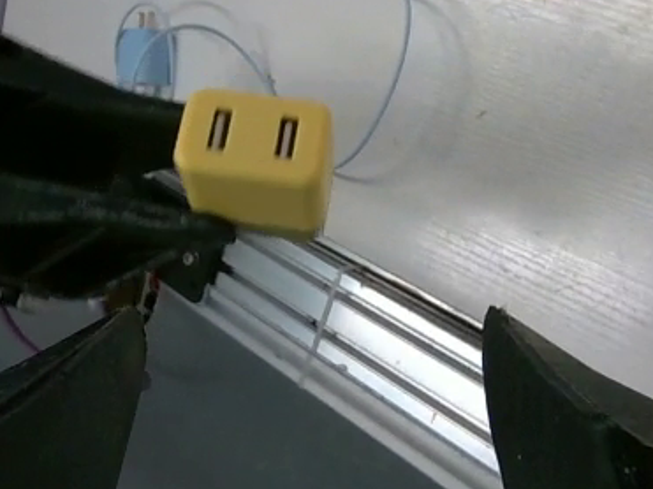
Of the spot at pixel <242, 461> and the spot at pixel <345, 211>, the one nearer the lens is the spot at pixel <345, 211>.
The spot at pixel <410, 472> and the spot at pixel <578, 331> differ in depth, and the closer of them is the spot at pixel <578, 331>.
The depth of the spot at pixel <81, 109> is 21.2 cm.
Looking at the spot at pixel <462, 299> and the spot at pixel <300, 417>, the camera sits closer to the spot at pixel <462, 299>.
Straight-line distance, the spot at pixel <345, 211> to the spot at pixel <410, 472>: 16.9 cm.
